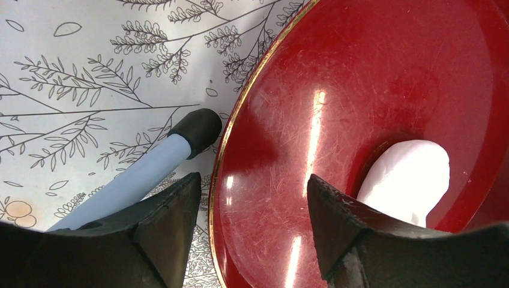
pointing line of jaws within 5 cm of the white dough at x=405, y=184
Answer yes or no. no
How far are the gripper fingertips from the red plate at x=382, y=72? Reply in plain English. From the end effector fingertips to the red plate at x=382, y=72 it is 11.2 cm.
What's the distance from my viewpoint to the white dough at x=405, y=184? Reply in plain English. The white dough at x=405, y=184 sits 19.2 cm from the camera.
